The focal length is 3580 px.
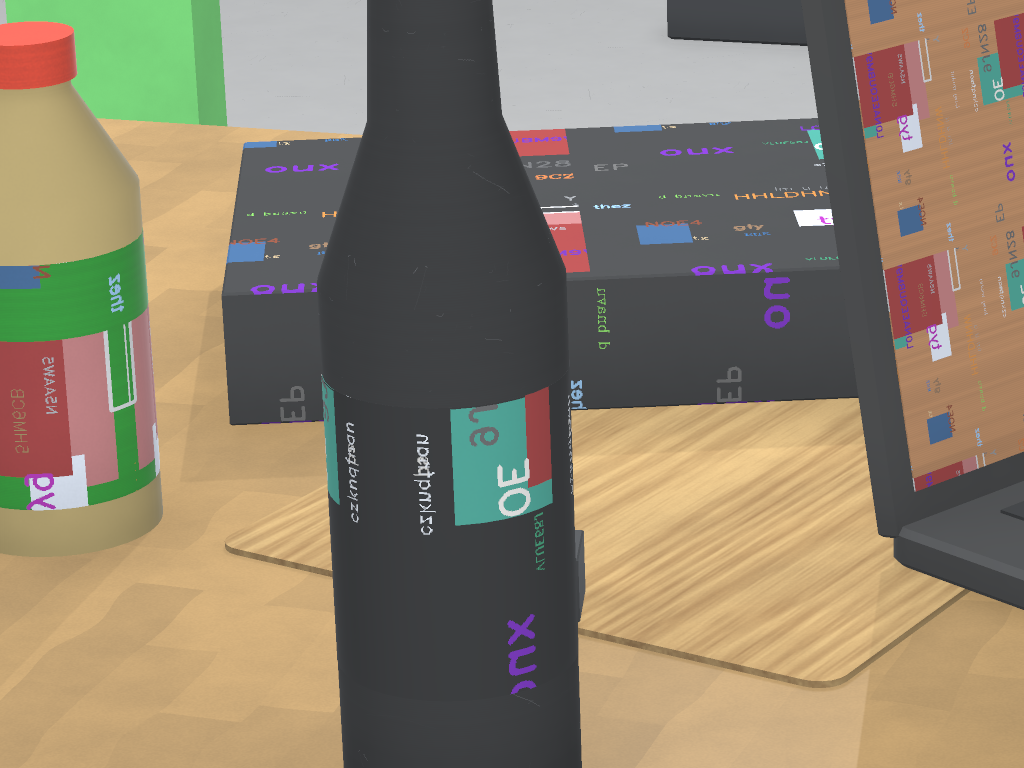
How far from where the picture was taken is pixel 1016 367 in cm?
105.6

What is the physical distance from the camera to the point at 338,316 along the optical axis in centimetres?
84.3

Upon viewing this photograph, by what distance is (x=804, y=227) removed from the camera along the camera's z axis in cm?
119.8

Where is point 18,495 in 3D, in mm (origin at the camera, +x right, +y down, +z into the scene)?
(-147, 33, 1063)

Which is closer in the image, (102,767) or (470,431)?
(470,431)

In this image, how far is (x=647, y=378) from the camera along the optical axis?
116.5 cm

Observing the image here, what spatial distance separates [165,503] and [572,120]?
296.5cm

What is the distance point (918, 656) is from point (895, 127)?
0.504 ft

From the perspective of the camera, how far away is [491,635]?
2.815 feet

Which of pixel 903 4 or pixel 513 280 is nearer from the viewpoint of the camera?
pixel 513 280

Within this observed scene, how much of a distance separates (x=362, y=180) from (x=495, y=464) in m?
0.074

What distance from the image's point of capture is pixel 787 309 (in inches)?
45.64

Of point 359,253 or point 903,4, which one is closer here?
point 359,253

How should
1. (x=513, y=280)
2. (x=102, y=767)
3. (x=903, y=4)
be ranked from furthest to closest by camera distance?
(x=903, y=4) → (x=102, y=767) → (x=513, y=280)

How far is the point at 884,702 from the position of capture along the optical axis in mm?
949

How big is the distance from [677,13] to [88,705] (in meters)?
3.469

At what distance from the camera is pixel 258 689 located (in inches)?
38.24

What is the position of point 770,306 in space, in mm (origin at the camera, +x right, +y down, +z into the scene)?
(84, -25, 1159)

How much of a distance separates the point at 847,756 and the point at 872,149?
189 mm

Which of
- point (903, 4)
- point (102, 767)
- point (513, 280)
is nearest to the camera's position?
point (513, 280)

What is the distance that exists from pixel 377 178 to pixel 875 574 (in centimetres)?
25.7

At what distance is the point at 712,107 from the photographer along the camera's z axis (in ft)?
13.389

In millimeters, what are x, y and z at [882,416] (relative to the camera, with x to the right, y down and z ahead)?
(106, 9, 1023)
